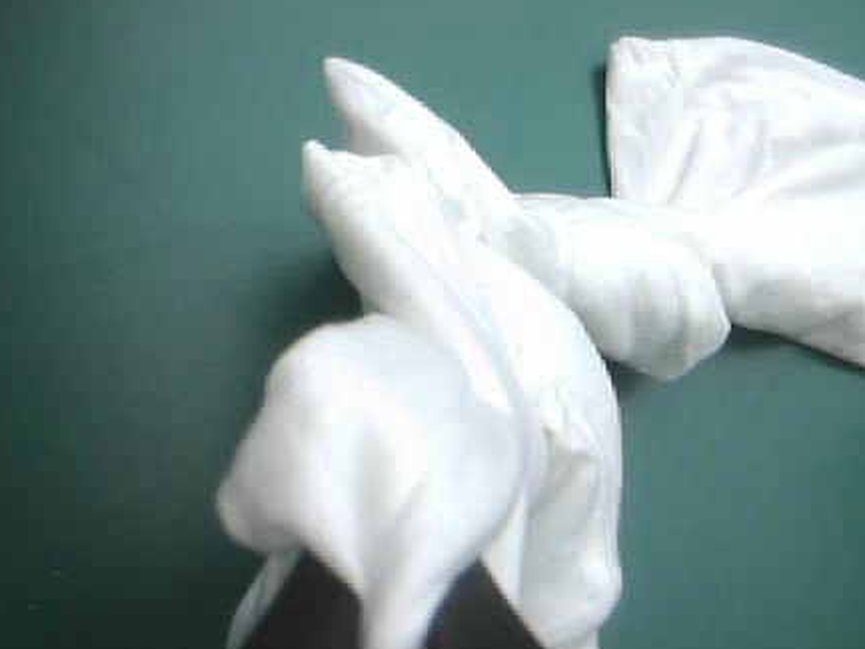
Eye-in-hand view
How far must the end effector move forward until its tips are level with the point at column 794, row 218?
The approach depth from the fingertips to the point at column 794, row 218 is about 304 mm.
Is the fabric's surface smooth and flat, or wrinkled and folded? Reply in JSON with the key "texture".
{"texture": "wrinkled and folded"}
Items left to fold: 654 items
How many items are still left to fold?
There are 654 items left to fold.
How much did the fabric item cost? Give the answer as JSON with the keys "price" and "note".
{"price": null, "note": "The price can't be told from the photo."}
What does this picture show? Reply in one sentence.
A twisted, crumpled piece of white cloth lies on a dark green surface, with part of it raised near the dark shape at the bottom edge.
How far apart sideways are the gripper tips and the point at column 794, row 218, and in what direction?
To line the gripper up with the point at column 794, row 218, it needs to move 172 mm to the right.
